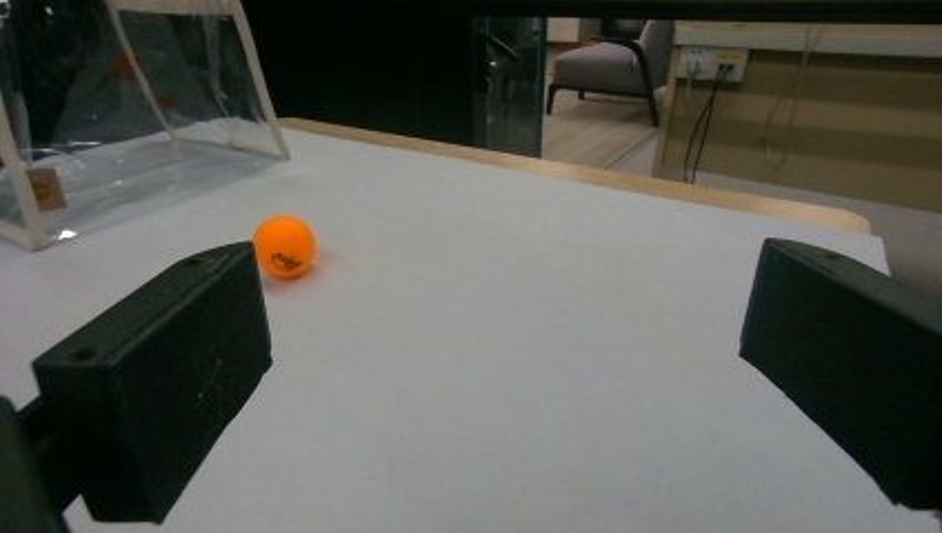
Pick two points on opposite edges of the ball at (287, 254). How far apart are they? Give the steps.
Actual size: about 4.1 cm
Edges: (278, 217), (294, 279)
Apparent size = sqrt((294 - 278)^2 + (279 - 217)^2) = 64 px
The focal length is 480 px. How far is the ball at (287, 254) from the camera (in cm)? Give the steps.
Depth = focal length * actual size / apparent size = 480 * 4.1 / 64 = 30.7 cm
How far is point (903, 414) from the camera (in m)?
0.063
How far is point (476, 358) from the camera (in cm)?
24.6
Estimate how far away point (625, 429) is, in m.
0.203
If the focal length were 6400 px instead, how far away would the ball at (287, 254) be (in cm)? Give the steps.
Depth = focal length * actual size / apparent size = 6400 * 4.1 / 64 = 410.0 cm
